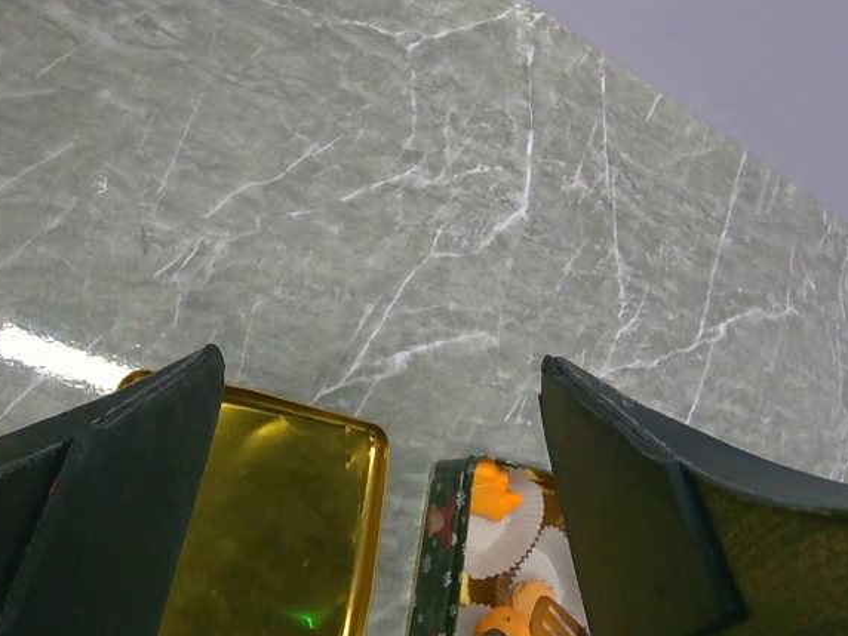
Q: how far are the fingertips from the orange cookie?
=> 308 mm.
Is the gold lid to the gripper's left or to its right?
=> Left.
